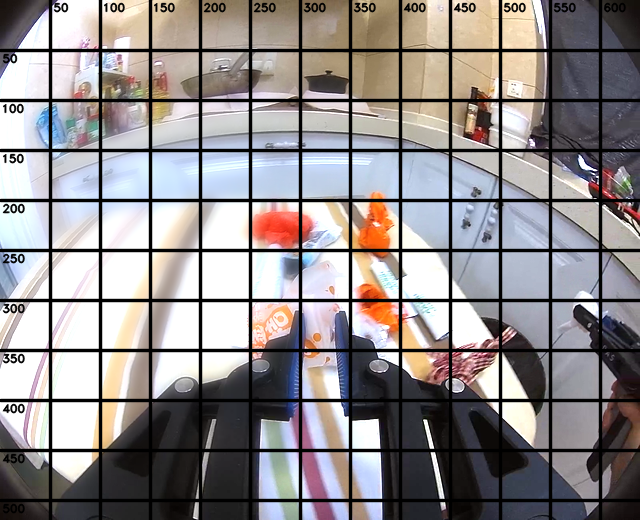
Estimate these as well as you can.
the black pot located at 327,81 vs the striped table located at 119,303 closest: The striped table
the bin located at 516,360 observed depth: 39.9 cm
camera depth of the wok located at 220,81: 61.4 cm
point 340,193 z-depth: 80.9 cm
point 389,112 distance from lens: 94.5 cm
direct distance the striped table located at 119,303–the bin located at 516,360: 73.4 cm
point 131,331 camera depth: 19.3 cm
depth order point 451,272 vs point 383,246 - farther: Point 451,272
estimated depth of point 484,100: 70.3 cm
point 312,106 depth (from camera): 64.1 cm
